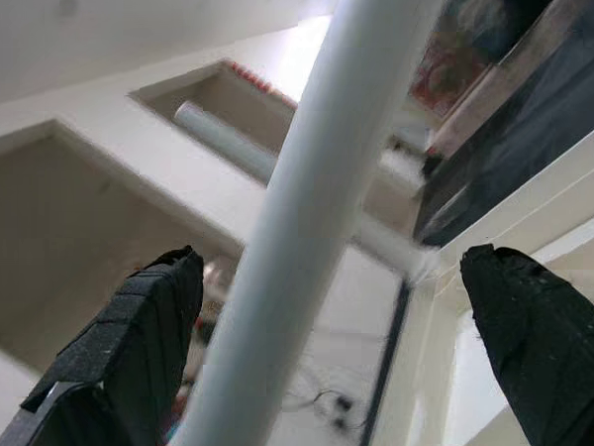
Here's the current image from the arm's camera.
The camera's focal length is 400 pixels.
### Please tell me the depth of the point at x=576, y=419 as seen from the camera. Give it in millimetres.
66 mm

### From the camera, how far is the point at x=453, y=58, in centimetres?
103.9 cm

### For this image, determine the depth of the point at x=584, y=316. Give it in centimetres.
6.8 cm

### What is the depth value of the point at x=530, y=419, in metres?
0.077 m

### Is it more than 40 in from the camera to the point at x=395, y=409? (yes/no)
No

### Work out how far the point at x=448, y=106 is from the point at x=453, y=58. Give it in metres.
0.123 m

